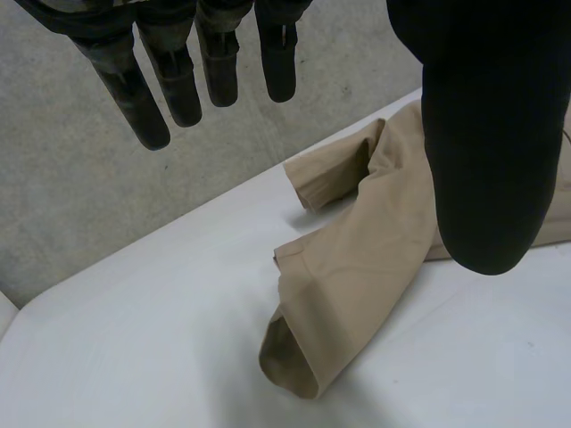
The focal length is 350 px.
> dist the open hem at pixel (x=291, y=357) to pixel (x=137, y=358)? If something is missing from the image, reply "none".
7.0 inches.
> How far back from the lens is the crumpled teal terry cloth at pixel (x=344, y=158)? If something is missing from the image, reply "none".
none
